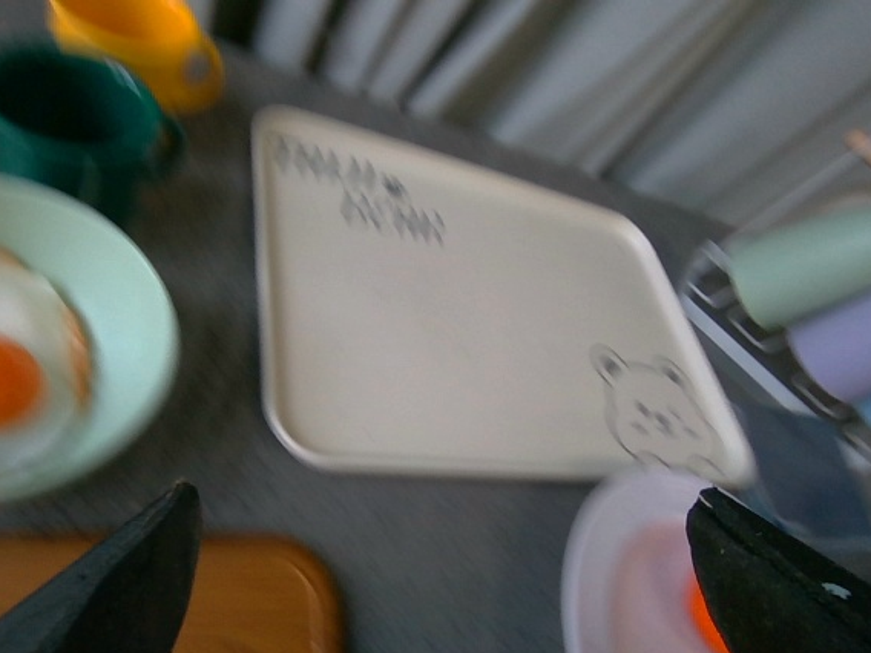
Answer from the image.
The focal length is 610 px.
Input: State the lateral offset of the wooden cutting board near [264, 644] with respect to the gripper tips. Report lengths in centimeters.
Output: left by 5.6 cm
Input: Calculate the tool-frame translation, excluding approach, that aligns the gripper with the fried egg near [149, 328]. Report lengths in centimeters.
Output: left by 10.4 cm / down by 3.8 cm
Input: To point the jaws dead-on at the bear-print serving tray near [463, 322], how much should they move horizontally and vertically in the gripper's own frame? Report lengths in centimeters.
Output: right by 4.4 cm / down by 10.5 cm
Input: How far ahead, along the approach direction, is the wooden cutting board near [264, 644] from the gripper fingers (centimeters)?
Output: around 7.8 cm
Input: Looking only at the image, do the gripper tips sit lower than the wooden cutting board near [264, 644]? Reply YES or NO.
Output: NO
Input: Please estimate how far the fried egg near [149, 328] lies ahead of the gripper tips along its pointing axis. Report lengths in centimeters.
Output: around 14.7 cm
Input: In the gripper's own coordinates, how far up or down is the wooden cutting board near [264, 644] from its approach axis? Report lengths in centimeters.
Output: down by 14.2 cm
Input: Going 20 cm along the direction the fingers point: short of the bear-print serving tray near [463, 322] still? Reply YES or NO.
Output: YES
